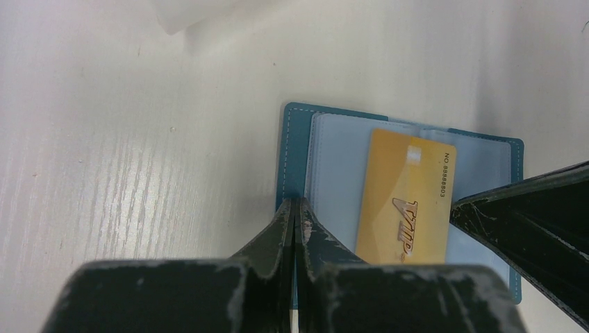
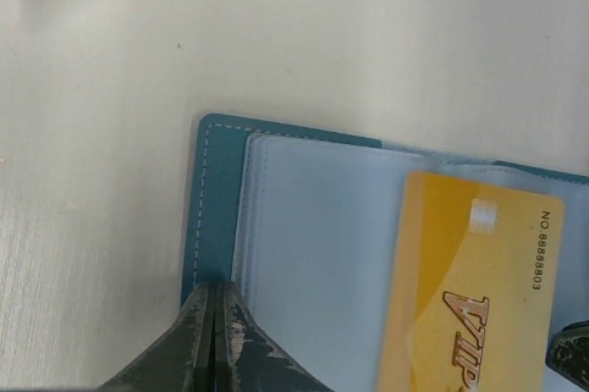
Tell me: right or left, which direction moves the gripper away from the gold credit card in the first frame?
Left.
